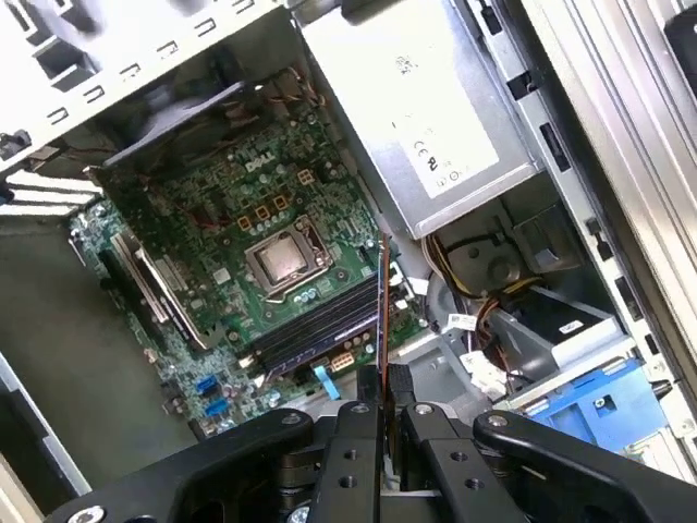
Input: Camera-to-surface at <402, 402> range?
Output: approx. 13cm
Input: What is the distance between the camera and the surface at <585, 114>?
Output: approx. 22cm
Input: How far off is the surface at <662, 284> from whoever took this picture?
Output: approx. 22cm
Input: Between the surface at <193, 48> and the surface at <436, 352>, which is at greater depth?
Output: the surface at <436, 352>
